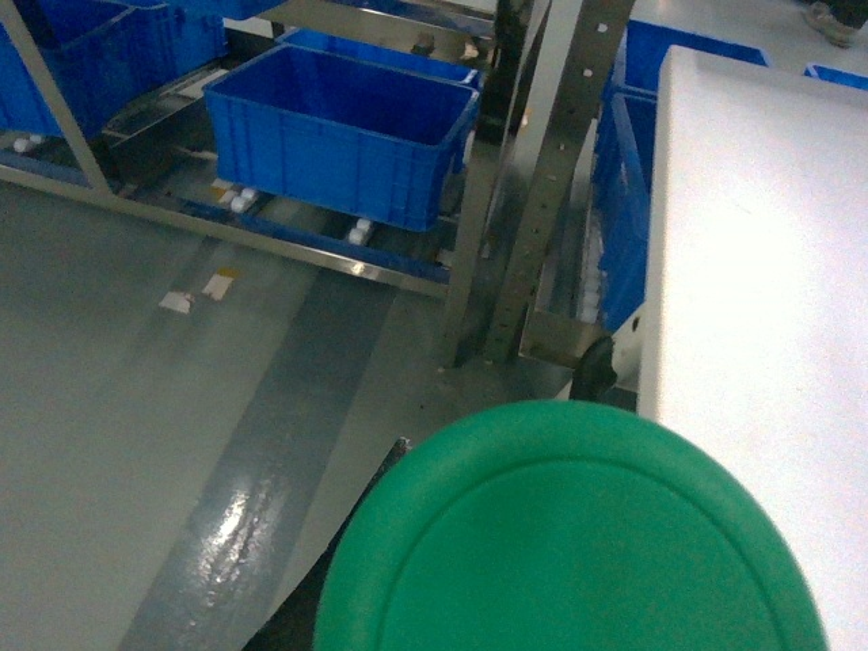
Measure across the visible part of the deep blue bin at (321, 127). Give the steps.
Real span: about 42.9 cm
Edge pixels: (206, 97), (450, 161)
Apparent span = sqrt((450 - 206)^2 + (161 - 97)^2) = 252 px
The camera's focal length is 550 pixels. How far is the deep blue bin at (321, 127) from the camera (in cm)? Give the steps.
Distance = focal length * real span / apparent span = 550 * 42.9 / 252 = 93.6 cm
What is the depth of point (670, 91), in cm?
44.1
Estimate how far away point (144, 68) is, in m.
1.209
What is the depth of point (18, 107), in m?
1.003
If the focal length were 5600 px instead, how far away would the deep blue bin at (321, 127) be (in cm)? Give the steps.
Distance = focal length * real span / apparent span = 5600 * 42.9 / 252 = 953.3 cm
